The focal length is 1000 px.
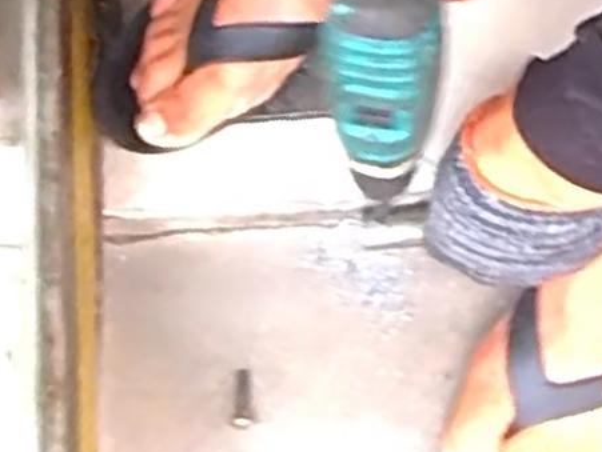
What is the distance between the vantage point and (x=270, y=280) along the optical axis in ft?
2.098

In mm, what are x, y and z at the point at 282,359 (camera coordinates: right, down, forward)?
(-12, 83, 620)

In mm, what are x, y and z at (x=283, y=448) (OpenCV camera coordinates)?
(-10, 134, 600)

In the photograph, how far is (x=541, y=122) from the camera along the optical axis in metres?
0.418

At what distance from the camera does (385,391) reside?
60.8 centimetres

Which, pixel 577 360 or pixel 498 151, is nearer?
pixel 498 151

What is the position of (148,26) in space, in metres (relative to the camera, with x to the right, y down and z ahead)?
(-0.094, -0.124, 0.627)

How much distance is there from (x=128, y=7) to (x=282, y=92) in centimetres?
13.0

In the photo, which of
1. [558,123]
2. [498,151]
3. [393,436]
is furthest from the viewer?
[393,436]

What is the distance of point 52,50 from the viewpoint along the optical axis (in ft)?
1.844

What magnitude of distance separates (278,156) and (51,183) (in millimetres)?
156

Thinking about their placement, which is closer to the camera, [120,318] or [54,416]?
[54,416]

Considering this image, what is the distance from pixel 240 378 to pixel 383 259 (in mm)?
117

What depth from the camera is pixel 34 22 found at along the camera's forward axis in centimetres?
56.0

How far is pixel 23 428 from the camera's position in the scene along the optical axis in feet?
2.043

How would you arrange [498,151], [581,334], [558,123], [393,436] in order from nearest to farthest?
1. [558,123]
2. [498,151]
3. [581,334]
4. [393,436]

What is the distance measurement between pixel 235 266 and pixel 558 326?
21.2 centimetres

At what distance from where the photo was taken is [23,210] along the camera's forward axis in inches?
25.14

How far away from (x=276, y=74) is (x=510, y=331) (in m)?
0.204

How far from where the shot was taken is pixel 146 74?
0.617 metres

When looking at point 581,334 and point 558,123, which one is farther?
point 581,334

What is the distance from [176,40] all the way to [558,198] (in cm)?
26.4

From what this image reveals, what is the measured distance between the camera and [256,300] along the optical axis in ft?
2.085
